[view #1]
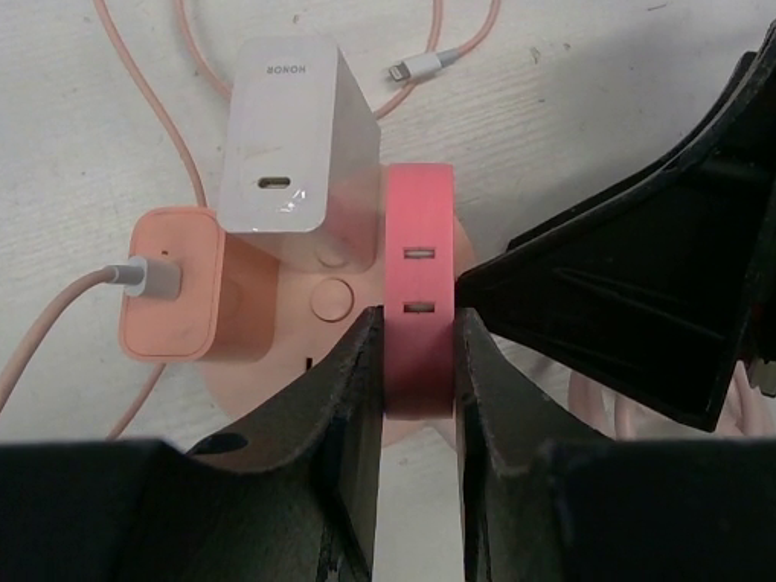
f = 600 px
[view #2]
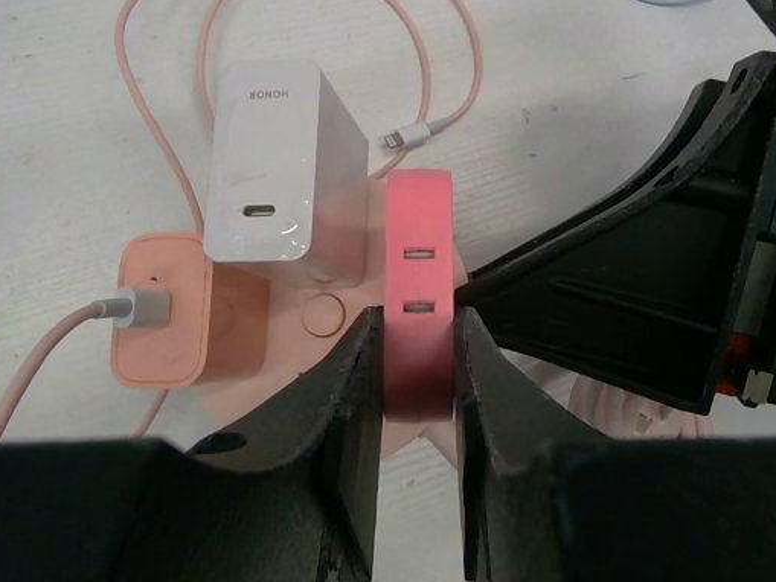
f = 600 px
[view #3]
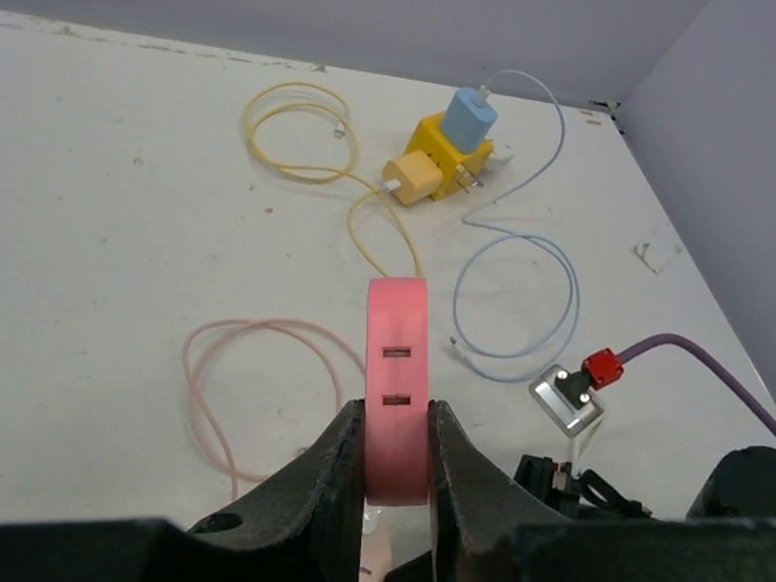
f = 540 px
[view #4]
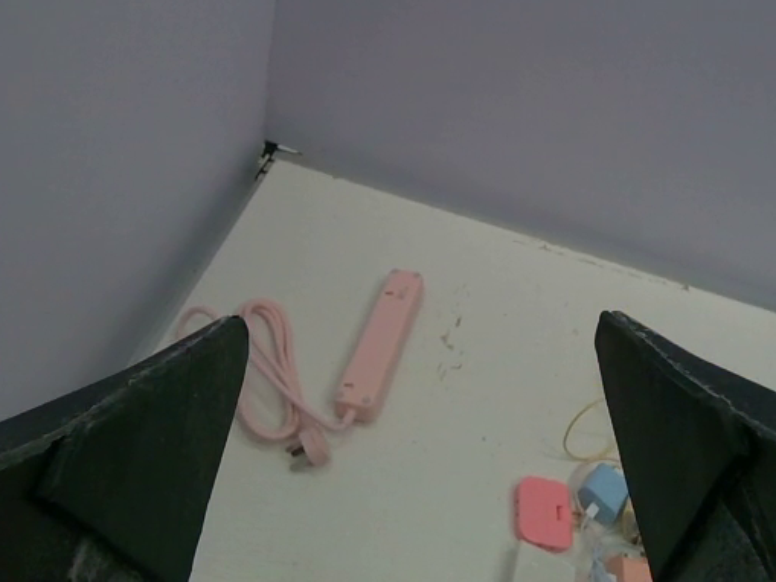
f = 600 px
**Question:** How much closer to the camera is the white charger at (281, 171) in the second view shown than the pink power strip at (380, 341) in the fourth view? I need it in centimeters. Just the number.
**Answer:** 50.6

